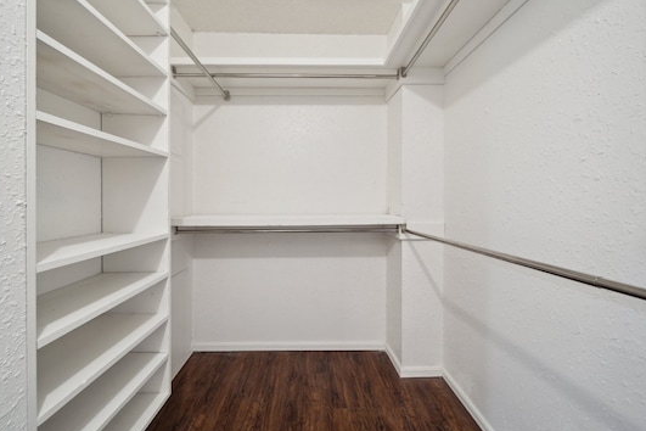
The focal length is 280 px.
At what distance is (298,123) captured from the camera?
1.99 meters

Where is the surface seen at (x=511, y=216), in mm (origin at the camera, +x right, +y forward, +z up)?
(762, 1142, 4)

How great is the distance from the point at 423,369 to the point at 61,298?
183cm

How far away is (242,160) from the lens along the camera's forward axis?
2.00 meters

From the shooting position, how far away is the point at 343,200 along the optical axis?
207 centimetres

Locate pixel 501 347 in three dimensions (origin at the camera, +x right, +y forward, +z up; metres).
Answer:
(0.75, 1.23, -0.55)

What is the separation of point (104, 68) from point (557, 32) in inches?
66.2

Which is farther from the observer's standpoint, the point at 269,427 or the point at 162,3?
the point at 269,427

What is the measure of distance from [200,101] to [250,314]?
1.58 meters

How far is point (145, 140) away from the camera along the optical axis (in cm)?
117

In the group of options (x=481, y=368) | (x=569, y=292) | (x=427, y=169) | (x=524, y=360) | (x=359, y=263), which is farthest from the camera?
(x=359, y=263)

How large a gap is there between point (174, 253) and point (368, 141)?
1.51 metres

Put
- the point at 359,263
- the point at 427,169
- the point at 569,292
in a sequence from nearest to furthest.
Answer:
the point at 569,292 → the point at 427,169 → the point at 359,263

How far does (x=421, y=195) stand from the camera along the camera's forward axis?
5.67ft

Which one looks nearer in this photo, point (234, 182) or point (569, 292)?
point (569, 292)

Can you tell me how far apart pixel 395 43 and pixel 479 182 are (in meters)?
0.81

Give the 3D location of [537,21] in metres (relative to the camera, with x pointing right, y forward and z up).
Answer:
(0.77, 0.97, 0.70)

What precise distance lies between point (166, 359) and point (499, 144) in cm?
172

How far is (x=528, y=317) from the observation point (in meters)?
1.07

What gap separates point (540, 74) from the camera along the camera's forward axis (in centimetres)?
97

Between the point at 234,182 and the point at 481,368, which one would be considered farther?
the point at 234,182

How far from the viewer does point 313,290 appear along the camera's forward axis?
6.74 feet

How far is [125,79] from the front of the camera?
1.15 meters
